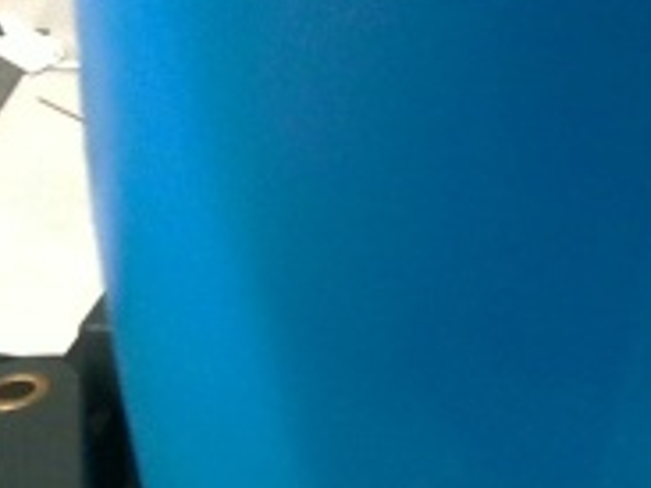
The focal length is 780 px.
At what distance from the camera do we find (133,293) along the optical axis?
0.206 ft

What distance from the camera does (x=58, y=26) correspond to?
68.58 inches

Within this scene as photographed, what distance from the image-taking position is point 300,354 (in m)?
0.054

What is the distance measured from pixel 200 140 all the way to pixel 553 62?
2.2cm

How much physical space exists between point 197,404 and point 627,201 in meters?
0.036

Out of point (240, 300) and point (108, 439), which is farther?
point (108, 439)

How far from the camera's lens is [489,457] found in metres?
0.054

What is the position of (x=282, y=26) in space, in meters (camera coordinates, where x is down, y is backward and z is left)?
(-0.012, -0.043, 0.002)

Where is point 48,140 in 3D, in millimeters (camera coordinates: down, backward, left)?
(-197, -1484, 522)

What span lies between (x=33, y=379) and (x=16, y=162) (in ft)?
4.815

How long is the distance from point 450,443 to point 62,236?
4.362ft

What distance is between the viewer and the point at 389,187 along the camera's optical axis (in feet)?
0.150

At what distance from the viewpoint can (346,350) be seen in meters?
0.052

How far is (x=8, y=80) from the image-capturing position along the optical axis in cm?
162.9

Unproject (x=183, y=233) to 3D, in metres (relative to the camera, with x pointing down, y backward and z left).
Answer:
(-0.001, -0.055, 0.010)

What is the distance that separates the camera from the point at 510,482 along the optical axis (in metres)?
0.054

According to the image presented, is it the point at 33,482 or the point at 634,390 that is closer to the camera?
the point at 634,390

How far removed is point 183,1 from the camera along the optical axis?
0.046 meters

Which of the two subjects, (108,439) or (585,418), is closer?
(585,418)
